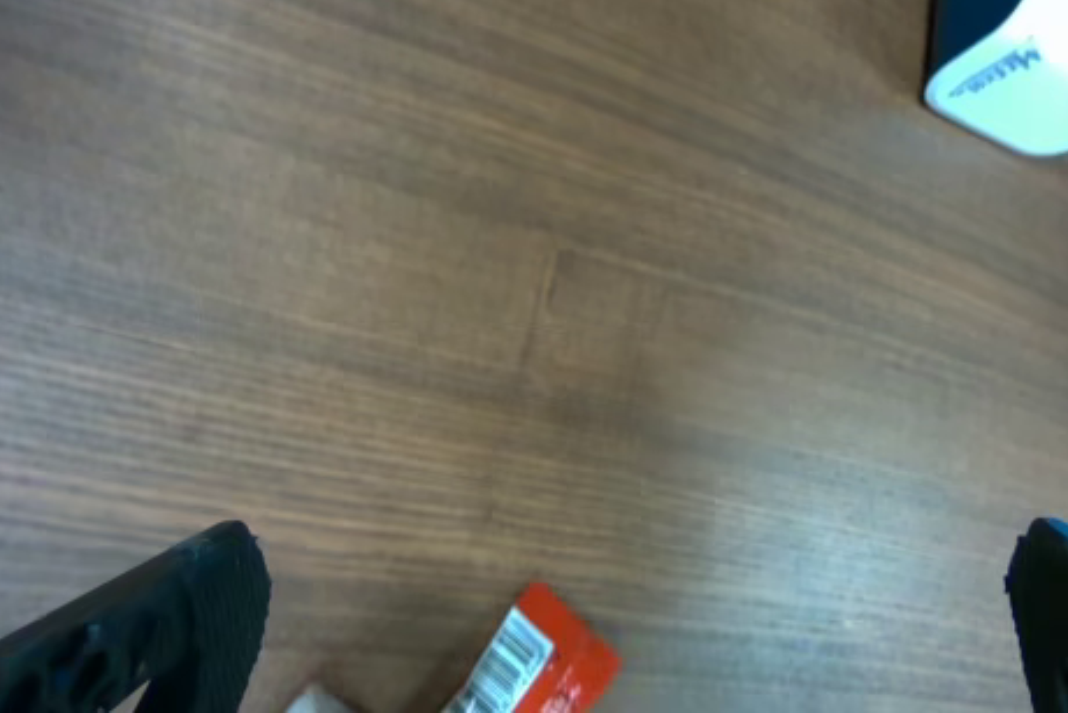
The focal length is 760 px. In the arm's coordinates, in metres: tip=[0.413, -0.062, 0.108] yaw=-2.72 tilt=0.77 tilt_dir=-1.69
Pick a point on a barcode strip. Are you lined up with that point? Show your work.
Barcode strip: pixel (514, 658)
Where the gripper would land if it went straight down: (435, 493)
Gap right in the image ≈ 0.022 m
Gap up in the image ≈ -0.042 m
Image right, in the arm's axes = (cos(yaw), sin(yaw)) = (cos(-2.72), sin(-2.72)) = (-0.912, -0.409)
Image up, in the arm's axes = (-sin(yaw), cos(yaw)) = (0.409, -0.912)
Move = gap right · image right + gap up · image up = 0.022 · (-0.912, -0.409) + (-0.042) · (0.409, -0.912) = (-0.037, 0.029) m
Goal = tip + move = (0.413, -0.062) + (-0.037, 0.029) = (0.376, -0.033) m
Distance to move = √((-0.037)² + 0.029²) = 0.047 m
Lined up (within 0.02 m)? 0.047 ≥ 0.02, so no
